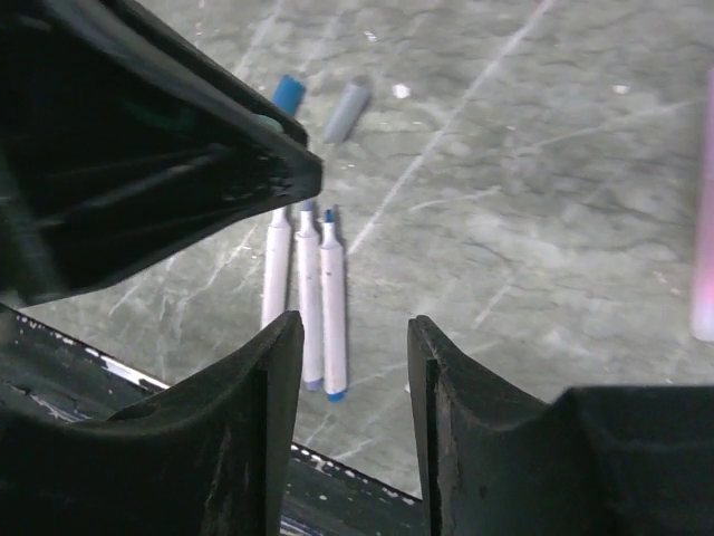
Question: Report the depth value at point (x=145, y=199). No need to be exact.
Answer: 12 cm

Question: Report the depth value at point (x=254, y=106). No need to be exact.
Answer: 14 cm

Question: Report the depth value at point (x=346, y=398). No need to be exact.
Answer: 29 cm

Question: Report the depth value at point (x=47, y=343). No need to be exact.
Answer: 36 cm

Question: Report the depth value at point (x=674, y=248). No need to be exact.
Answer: 21 cm

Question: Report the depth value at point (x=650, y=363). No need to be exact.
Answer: 23 cm

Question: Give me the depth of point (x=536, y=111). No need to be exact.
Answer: 22 cm

